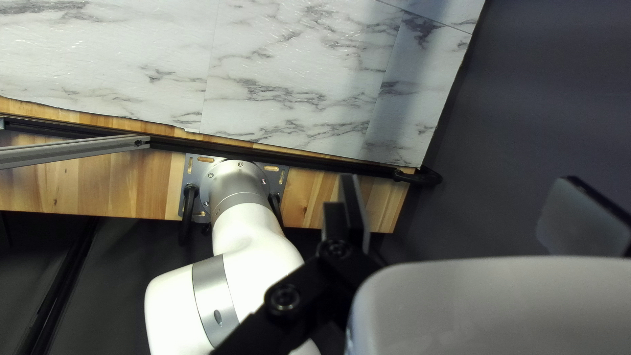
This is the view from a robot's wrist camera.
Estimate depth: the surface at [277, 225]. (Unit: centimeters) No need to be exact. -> 43 centimeters
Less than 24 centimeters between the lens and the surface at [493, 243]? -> no
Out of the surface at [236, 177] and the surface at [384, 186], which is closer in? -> the surface at [236, 177]
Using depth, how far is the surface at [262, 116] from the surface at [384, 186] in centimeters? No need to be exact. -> 30 centimeters
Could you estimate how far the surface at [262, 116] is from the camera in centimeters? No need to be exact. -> 60 centimeters
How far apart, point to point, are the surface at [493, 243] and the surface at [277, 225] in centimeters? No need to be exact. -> 41 centimeters
